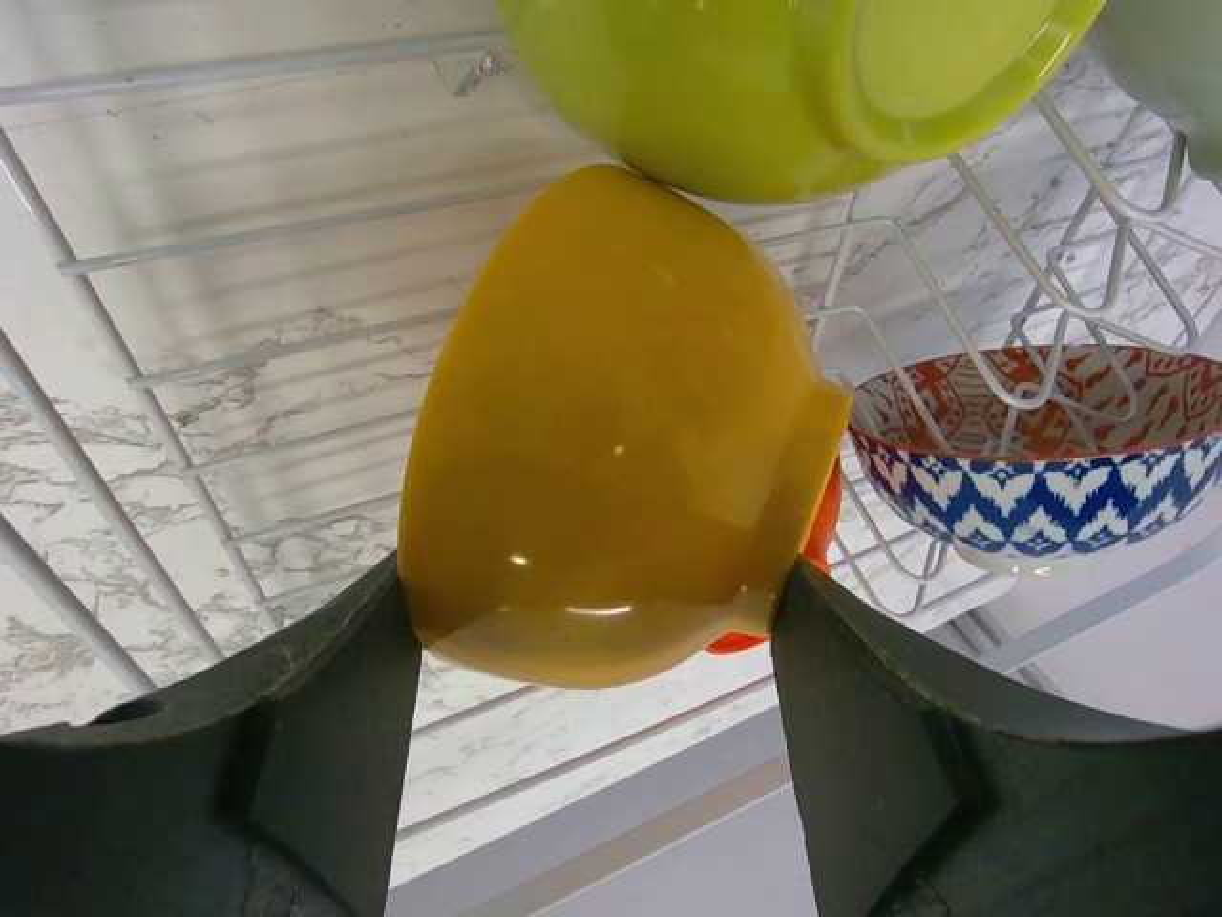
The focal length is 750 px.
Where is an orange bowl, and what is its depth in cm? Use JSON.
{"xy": [611, 440], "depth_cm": 11.5}
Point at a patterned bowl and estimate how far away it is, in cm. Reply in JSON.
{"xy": [1041, 469], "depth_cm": 19.6}
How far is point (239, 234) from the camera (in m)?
0.161
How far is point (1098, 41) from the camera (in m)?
0.155
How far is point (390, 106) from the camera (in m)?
0.162
